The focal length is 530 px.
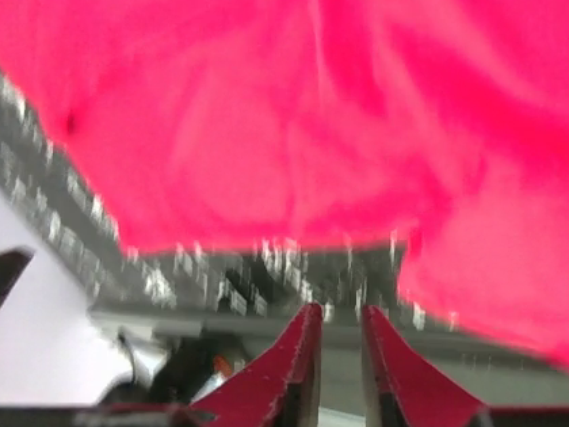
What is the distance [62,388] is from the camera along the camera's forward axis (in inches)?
35.93

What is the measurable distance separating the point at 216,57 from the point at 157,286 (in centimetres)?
38.3

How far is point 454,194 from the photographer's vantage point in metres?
0.318

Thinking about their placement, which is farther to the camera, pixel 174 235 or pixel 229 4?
pixel 174 235

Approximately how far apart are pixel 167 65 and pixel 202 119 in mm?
46

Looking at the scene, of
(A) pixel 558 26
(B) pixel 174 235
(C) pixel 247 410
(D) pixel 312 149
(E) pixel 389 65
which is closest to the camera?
(C) pixel 247 410

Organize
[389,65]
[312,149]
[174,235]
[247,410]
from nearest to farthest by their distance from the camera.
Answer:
1. [247,410]
2. [389,65]
3. [312,149]
4. [174,235]

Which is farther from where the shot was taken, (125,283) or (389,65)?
(125,283)

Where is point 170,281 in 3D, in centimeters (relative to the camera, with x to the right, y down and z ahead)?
(-13.6, 8.2, 65.2)

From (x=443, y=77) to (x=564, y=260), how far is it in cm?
13.2

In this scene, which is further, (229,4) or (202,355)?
(202,355)

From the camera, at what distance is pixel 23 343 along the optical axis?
87.2 cm

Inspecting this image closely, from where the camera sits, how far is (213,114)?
414 millimetres

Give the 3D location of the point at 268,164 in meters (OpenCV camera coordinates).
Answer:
(-0.011, -0.036, 0.408)

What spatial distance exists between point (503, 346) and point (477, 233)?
11.1 centimetres

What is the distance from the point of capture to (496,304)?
0.349m

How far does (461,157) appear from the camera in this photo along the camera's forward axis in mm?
297

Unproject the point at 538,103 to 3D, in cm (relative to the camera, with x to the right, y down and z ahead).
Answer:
(12.3, -5.4, 24.9)

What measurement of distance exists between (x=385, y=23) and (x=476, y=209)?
12.2cm

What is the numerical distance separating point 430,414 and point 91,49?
444 millimetres

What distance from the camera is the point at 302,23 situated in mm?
314

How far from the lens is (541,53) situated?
0.235 m

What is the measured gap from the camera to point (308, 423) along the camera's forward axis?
96 mm
